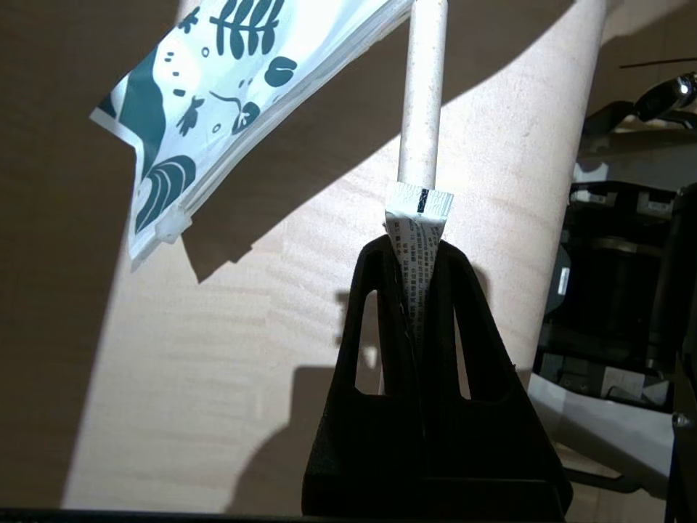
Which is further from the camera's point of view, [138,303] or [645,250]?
[645,250]

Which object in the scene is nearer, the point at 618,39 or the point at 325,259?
the point at 325,259

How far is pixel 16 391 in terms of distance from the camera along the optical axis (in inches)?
9.36

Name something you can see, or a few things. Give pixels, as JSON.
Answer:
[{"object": "printed bag", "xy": [210, 94]}, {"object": "slim white toothbrush handle", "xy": [422, 94]}, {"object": "small white printed tube", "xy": [417, 236]}]

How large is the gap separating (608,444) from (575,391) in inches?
3.40

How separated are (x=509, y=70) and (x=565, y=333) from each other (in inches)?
24.22

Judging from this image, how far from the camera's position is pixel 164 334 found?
0.758ft

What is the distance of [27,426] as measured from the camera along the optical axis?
0.774 ft

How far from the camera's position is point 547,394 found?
68.3 cm

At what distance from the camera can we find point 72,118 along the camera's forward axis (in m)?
0.24

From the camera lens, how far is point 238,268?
0.752 ft

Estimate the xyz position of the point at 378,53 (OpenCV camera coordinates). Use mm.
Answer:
(14, -100, 228)

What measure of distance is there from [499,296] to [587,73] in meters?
0.12

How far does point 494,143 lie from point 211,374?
173 mm

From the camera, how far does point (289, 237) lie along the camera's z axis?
227mm

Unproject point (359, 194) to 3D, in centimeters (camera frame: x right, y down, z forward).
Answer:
(0.5, -3.1, 22.5)

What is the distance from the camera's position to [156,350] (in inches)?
9.09

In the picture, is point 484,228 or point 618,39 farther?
point 618,39
